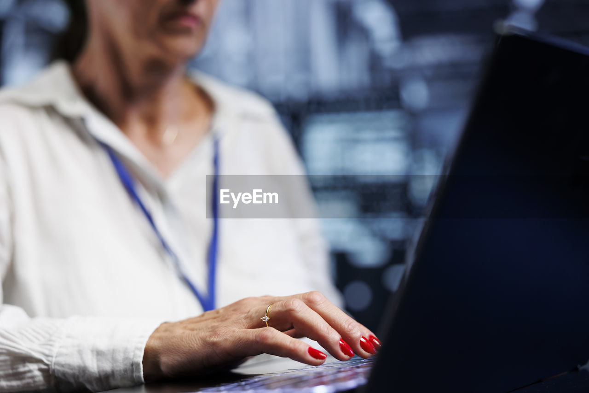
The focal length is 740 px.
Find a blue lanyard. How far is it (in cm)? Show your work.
Location: (172, 255)
Opposite edges: (101, 142), (214, 308)
Apparent size = √((214 − 101)² + (308 − 142)²) = 201 px
True size ≈ 20.0 cm
Depth = focal length × true size ÷ apparent size = 740 × 20.0 ÷ 201 = 73.6 cm
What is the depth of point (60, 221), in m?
0.689
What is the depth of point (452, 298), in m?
0.376
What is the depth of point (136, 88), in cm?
81.1
